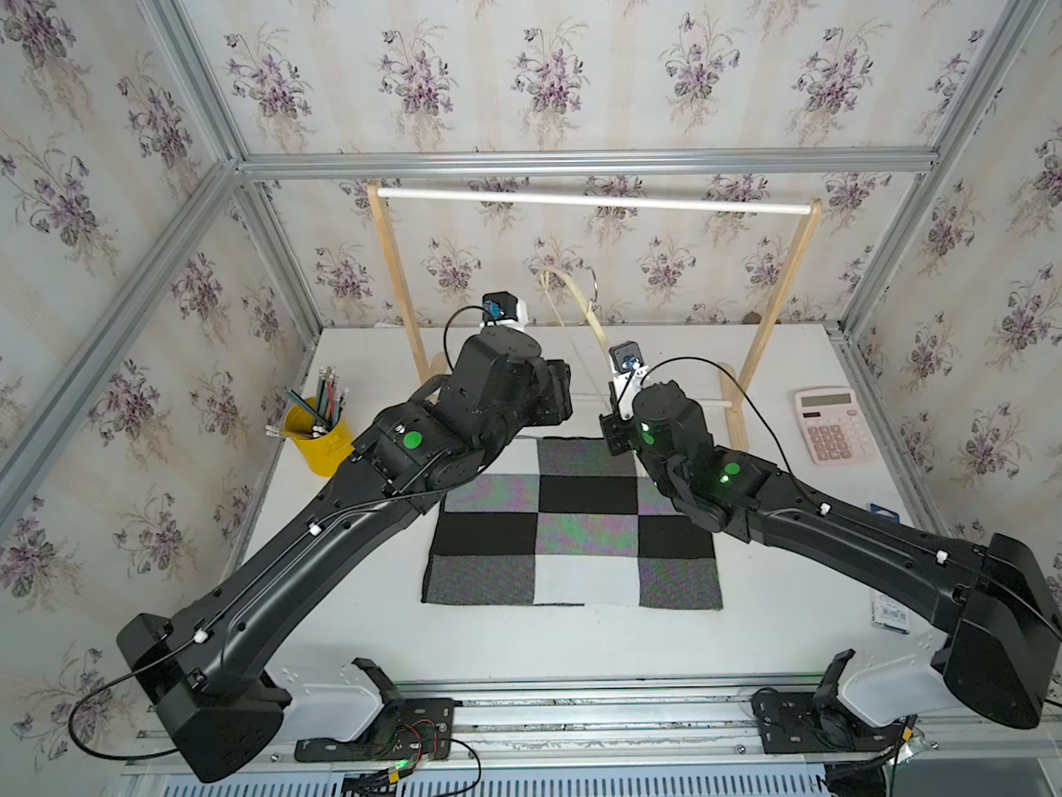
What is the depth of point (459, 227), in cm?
110.7
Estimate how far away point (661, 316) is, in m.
1.26
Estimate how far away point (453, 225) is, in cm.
110.0
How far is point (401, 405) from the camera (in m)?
0.48
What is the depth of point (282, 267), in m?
1.11
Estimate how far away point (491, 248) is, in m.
1.14
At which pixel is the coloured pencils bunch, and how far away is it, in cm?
(323, 418), 95.7 cm
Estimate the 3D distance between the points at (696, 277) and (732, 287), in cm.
8.9
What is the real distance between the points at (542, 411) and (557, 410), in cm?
1.7
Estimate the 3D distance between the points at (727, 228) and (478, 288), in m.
0.52
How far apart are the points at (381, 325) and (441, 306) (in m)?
0.15
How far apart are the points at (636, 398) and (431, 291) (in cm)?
73.0
